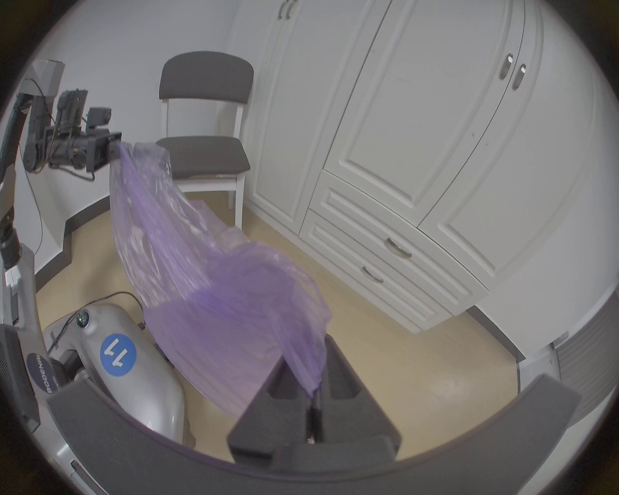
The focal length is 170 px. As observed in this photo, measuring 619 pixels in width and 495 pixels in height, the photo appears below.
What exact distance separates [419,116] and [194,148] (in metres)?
0.723

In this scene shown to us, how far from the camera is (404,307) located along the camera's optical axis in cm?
68.3

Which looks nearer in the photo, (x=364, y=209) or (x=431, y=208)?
(x=431, y=208)

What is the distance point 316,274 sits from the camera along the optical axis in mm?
830

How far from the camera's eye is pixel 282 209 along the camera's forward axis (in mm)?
828

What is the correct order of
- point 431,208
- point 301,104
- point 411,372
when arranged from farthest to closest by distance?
point 411,372, point 301,104, point 431,208

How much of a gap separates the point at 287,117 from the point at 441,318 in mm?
1073

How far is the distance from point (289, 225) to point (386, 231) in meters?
0.480

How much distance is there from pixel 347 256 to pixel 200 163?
65.7cm

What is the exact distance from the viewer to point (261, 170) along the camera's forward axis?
779mm

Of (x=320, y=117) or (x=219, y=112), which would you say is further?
(x=219, y=112)

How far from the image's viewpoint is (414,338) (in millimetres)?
721

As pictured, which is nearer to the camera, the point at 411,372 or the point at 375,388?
the point at 375,388

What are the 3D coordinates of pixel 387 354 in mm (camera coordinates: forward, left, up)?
(635, -353, -477)

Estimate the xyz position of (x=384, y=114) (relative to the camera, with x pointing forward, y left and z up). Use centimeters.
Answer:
(39.2, -22.5, 40.1)

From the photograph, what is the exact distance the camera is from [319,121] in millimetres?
510

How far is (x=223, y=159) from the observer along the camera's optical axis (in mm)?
446

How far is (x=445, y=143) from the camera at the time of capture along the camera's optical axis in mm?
339

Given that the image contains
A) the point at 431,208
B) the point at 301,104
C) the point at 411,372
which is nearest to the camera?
the point at 431,208

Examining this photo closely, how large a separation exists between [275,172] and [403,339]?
40.39 inches

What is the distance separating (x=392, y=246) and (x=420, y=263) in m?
0.124

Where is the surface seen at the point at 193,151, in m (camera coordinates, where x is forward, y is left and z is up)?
(0.438, 0.385, 0.320)

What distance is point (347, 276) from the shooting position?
80.6cm
